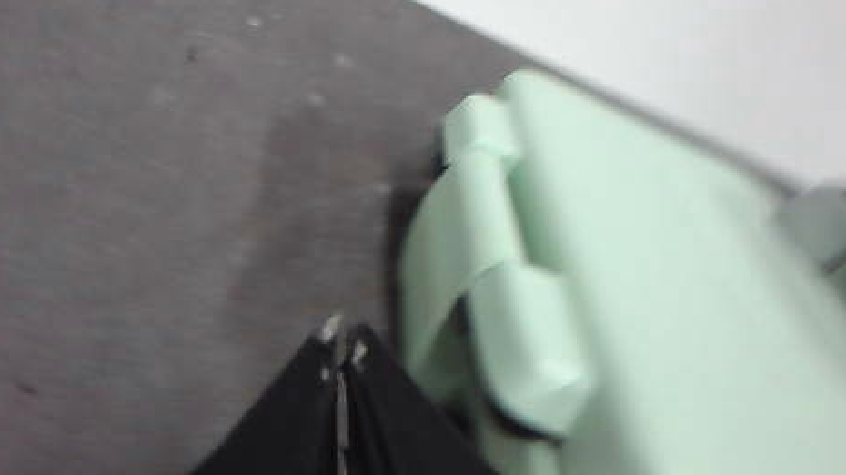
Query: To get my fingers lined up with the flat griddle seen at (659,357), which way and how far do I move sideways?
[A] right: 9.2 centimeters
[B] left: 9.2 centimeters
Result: A
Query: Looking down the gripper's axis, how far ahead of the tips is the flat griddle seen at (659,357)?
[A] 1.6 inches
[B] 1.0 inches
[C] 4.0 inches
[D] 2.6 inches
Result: C
